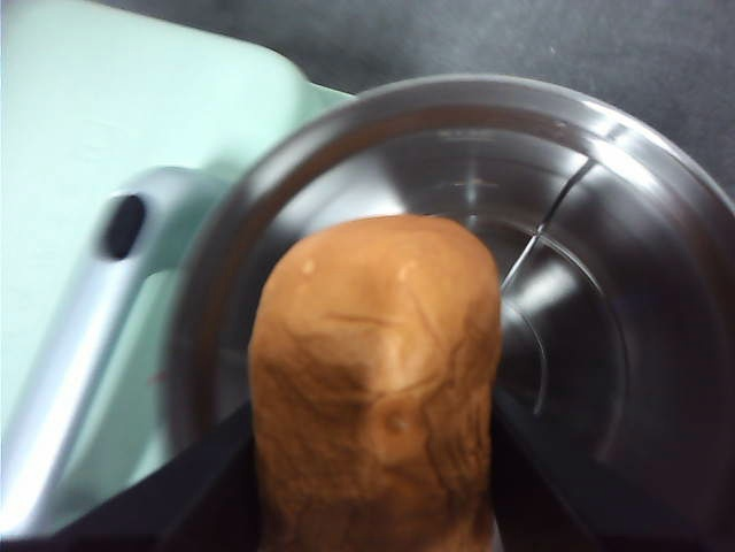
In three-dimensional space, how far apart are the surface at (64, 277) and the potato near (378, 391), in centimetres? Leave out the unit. 18.1
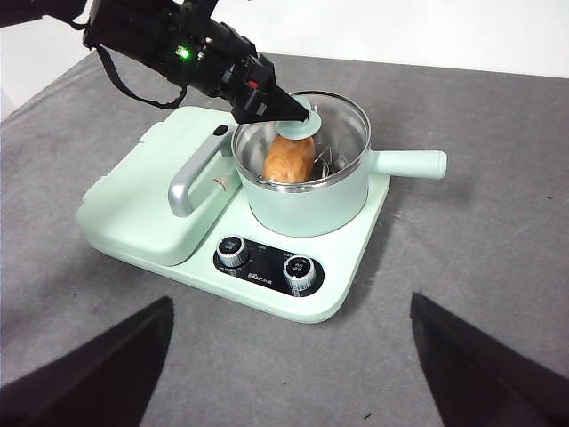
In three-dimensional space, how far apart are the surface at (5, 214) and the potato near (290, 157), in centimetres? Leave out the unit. 51.8
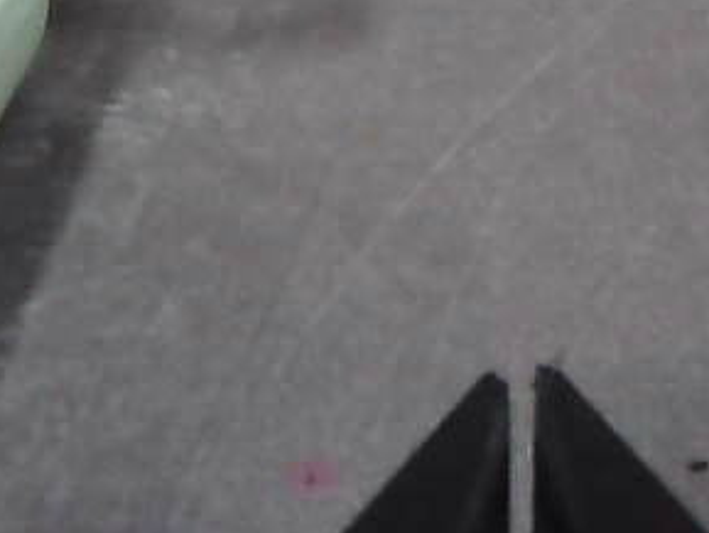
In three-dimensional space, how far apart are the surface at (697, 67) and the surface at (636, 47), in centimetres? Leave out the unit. 2.5
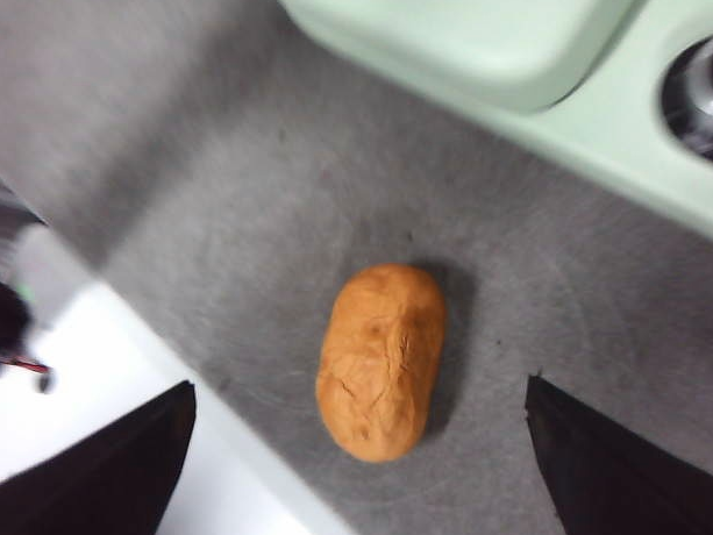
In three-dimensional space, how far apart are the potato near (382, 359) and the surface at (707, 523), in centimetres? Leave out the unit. 16.8
